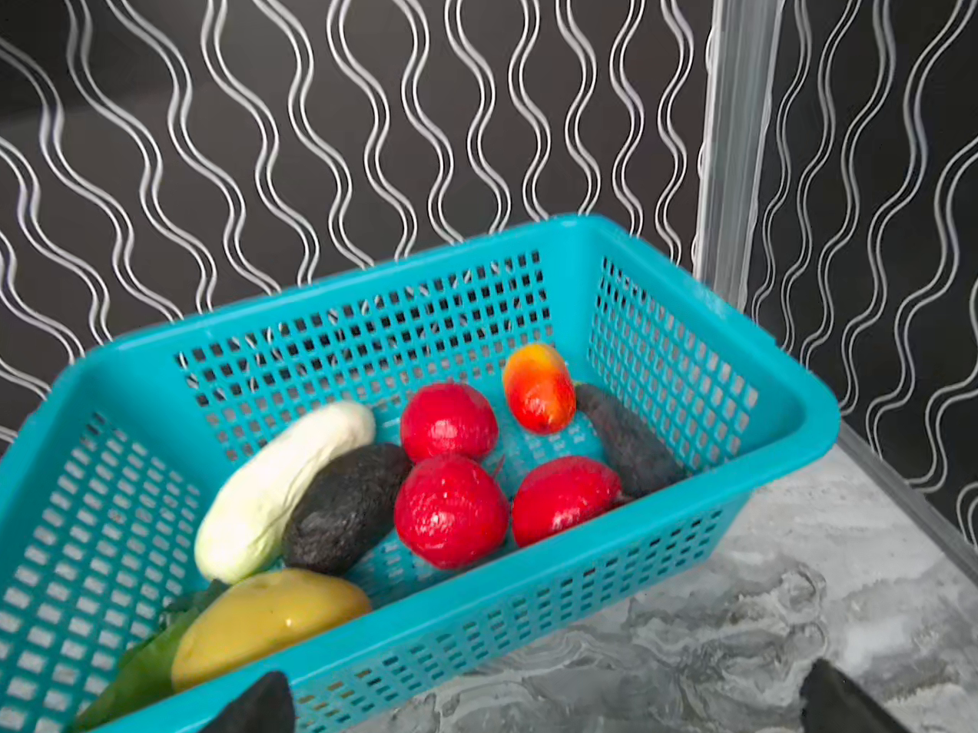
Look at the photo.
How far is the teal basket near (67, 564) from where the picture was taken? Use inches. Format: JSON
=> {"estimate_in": 9.3}
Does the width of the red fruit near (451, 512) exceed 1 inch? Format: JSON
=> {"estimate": true}
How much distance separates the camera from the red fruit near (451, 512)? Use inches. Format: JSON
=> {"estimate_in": 10.2}
